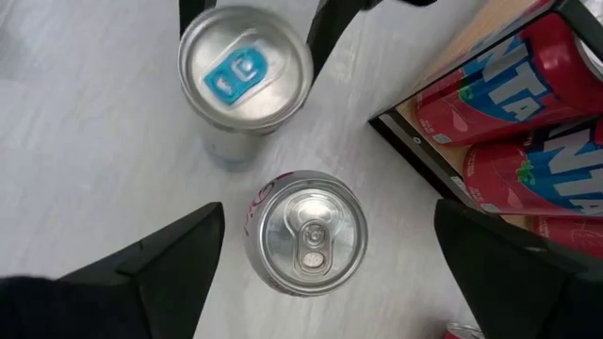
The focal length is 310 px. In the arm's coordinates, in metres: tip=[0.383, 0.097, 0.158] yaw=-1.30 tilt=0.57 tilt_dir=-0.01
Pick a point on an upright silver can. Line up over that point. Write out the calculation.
Upright silver can: pixel (306, 231)
Where the gripper would land: (308, 222)
Error right in the image ≈ -0.001 m
Error up in the image ≈ -0.005 m
Image right, in the arm's axes = (cos(yaw), sin(yaw)) = (cos(-1.30), sin(-1.30)) = (0.267, -0.964)
Image up, in the arm's axes = (-sin(yaw), cos(yaw)) = (0.964, 0.267)
Move = error right · image right + error up · image up = -0.001 · (0.267, -0.964) + (-0.005) · (0.964, 0.267) = (-0.005, 0.000) m
Target = tip + move = (0.383, 0.097) + (-0.005, 0.000) = (0.378, 0.097) m
Distance to move = √((-0.005)² + 0.000²) = 0.005 m
Lined up before moving (within 0.02 m)? 0.005 < 0.02, so yes
